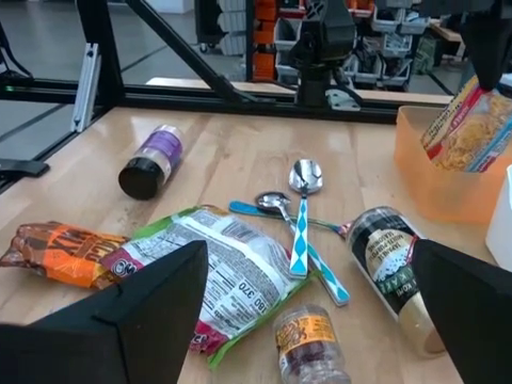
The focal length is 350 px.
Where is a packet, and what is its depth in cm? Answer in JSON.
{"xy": [464, 139], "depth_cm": 37.6}
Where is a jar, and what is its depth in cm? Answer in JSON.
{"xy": [310, 355], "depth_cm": 20.7}
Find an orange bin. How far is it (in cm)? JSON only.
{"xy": [452, 195], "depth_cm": 35.8}
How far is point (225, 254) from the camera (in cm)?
26.4
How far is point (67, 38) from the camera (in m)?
3.925
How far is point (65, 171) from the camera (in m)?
0.439
